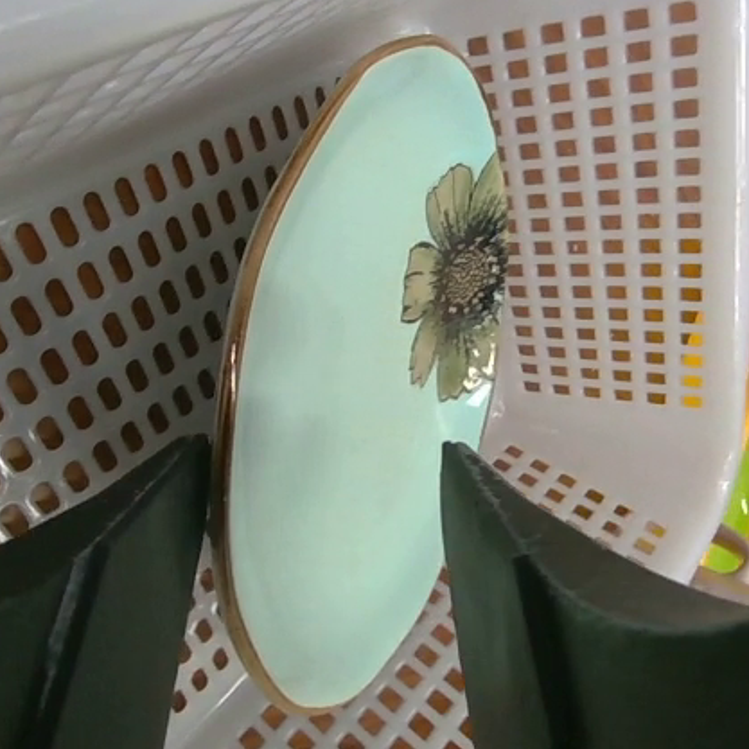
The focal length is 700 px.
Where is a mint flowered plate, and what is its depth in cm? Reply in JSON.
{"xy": [369, 295], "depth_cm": 20.1}
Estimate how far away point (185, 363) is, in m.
0.212
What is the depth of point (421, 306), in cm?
23.2
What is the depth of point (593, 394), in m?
0.316
